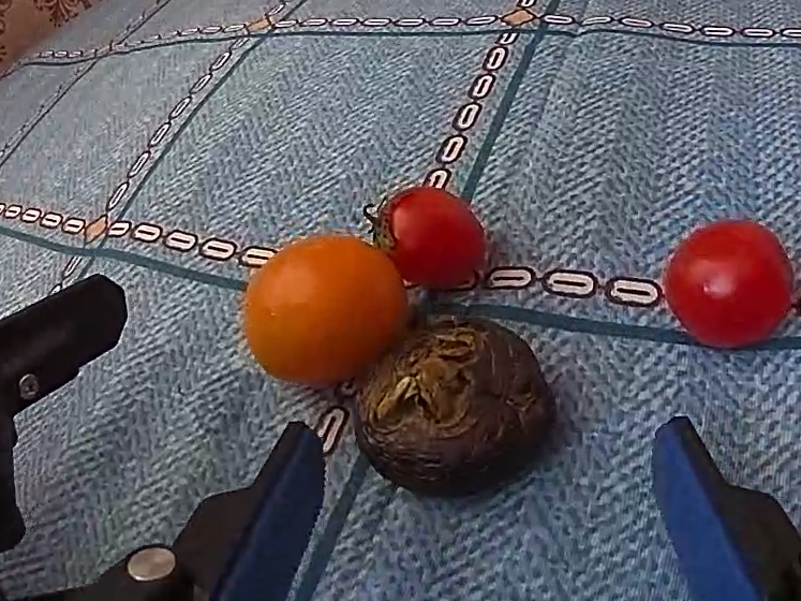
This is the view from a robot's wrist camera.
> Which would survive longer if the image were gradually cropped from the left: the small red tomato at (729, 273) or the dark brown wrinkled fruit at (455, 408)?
the small red tomato
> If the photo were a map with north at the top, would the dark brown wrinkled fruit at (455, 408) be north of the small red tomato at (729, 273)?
no
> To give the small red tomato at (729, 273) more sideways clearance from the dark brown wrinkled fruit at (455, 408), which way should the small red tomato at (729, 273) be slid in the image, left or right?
right
